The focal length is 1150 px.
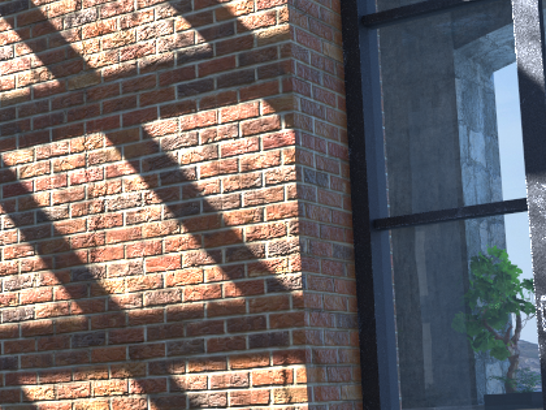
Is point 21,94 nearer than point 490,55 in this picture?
No

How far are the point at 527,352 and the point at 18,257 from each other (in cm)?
214

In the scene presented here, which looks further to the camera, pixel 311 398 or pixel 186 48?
pixel 186 48

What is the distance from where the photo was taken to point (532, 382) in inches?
160

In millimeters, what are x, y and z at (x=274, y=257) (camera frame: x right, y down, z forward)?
(8, 189, 4172)

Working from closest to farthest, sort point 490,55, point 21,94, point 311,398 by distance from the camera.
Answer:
point 311,398
point 490,55
point 21,94

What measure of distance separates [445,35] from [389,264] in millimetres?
910

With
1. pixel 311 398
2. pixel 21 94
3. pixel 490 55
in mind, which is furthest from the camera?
pixel 21 94

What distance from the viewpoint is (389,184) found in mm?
4492

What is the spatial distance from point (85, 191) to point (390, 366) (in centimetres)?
142

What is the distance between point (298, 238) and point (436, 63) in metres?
0.91

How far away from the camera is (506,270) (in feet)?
13.7

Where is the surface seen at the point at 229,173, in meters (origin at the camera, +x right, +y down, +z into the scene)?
(-0.16, -0.12, 4.33)

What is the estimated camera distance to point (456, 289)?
428 centimetres

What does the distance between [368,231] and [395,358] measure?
501 mm

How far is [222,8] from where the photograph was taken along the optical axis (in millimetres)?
4438

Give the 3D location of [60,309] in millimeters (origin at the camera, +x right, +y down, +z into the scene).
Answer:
(-854, 421, 4710)

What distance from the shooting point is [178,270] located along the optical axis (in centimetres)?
440

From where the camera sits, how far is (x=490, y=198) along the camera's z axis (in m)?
4.25

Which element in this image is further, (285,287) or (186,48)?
(186,48)

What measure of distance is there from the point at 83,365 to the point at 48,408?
250 mm

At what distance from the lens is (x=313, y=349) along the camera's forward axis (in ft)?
13.5

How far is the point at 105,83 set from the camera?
472 centimetres
